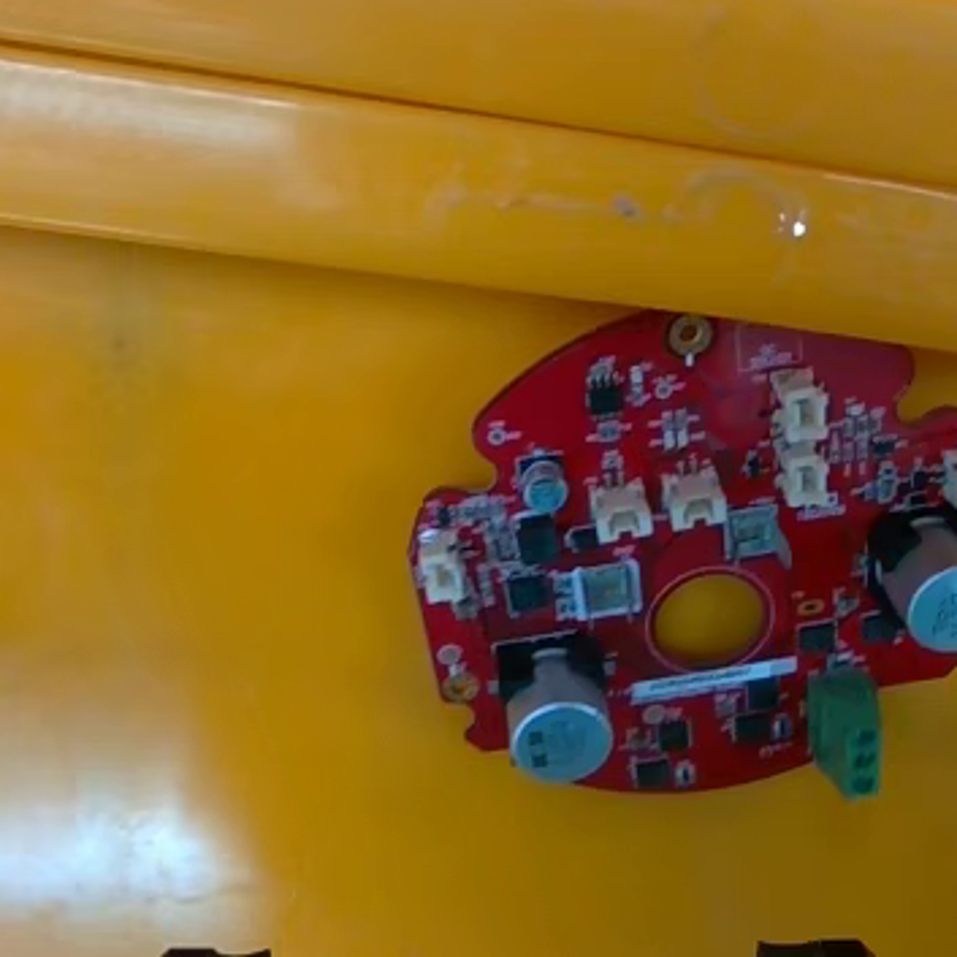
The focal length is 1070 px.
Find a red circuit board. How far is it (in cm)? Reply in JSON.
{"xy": [622, 402], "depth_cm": 15.5}
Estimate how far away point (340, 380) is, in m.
0.166
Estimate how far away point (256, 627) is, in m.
0.179
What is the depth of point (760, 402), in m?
0.158
